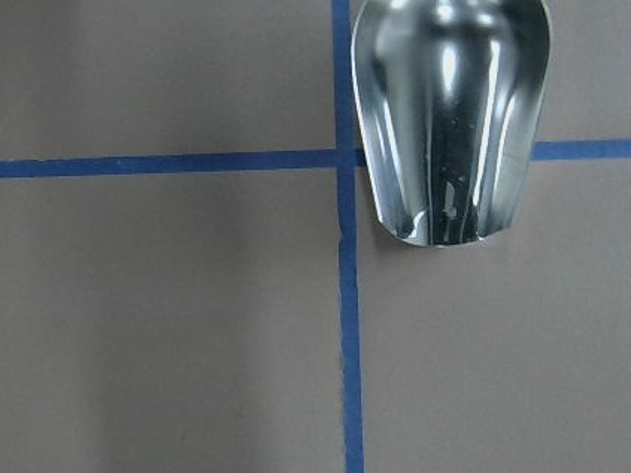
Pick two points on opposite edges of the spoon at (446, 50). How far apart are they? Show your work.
True size ≈ 9.6 cm
Edges: (352, 50), (549, 50)
Size in the image = 549 − 352 = 197 px
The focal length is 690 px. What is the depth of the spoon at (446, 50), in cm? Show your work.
Depth = focal length × true size ÷ size in the image = 690 × 9.6 ÷ 197 = 33.6 cm
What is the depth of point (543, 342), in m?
0.37
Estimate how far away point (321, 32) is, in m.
0.39
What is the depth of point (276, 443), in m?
0.38
